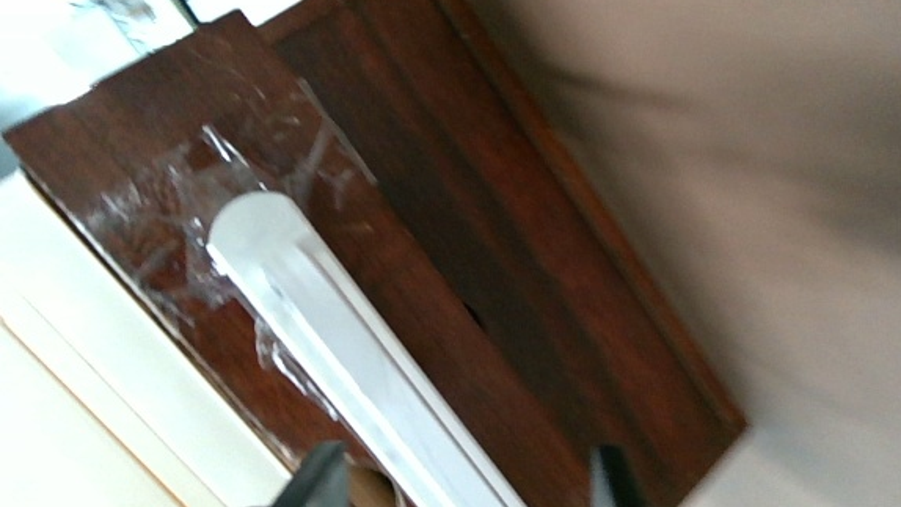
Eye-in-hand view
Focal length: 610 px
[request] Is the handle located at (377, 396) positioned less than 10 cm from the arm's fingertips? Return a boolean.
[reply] True
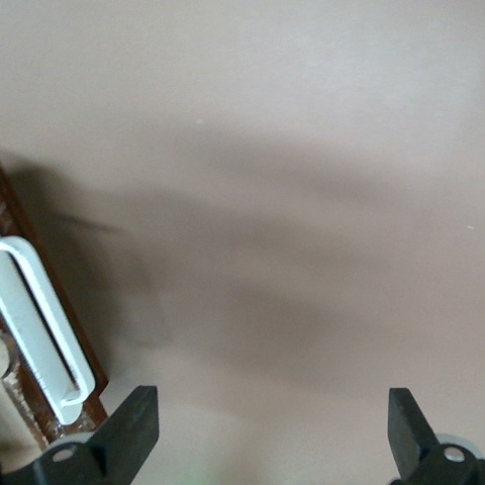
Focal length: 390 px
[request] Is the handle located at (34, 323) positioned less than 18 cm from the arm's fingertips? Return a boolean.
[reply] False
